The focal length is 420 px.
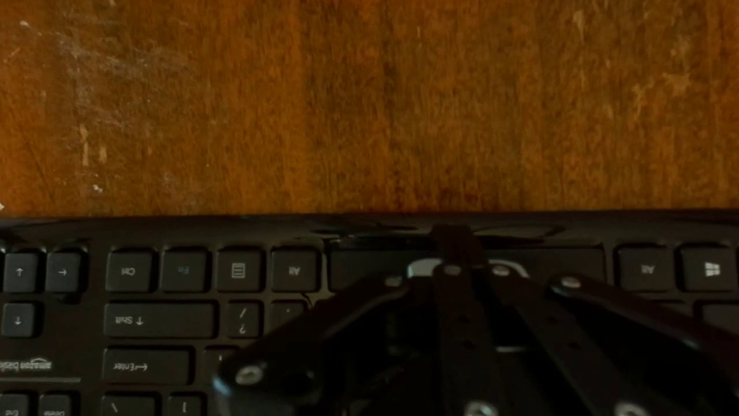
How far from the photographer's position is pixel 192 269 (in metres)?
0.179

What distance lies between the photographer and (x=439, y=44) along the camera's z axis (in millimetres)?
189

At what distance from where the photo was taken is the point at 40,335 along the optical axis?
183 mm

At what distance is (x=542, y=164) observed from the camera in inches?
7.32

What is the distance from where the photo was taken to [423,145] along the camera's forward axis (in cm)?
18.9

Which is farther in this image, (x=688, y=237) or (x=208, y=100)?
(x=208, y=100)

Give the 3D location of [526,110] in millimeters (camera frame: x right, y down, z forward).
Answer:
(68, -44, 186)

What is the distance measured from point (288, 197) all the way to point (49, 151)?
0.117 m

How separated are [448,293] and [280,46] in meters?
0.141

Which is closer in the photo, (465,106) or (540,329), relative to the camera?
(540,329)

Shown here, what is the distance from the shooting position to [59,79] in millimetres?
201

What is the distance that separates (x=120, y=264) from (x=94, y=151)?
59 mm

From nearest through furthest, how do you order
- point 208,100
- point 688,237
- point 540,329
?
point 540,329, point 688,237, point 208,100

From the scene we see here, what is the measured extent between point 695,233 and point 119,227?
240 mm

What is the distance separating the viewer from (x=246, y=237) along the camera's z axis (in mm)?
181

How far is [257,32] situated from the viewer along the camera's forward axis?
19.5 centimetres

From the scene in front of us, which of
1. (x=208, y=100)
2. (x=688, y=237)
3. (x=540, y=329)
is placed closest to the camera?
(x=540, y=329)

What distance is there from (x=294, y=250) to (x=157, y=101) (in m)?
0.098

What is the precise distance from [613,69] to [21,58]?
10.72 inches

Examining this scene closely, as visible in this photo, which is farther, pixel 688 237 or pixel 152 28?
pixel 152 28

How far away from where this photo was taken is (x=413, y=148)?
0.190 m

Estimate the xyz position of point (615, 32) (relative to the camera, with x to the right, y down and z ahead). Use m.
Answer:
(0.106, -0.077, 0.184)

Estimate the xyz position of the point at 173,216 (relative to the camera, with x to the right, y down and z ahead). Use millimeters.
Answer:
(-87, 3, 187)
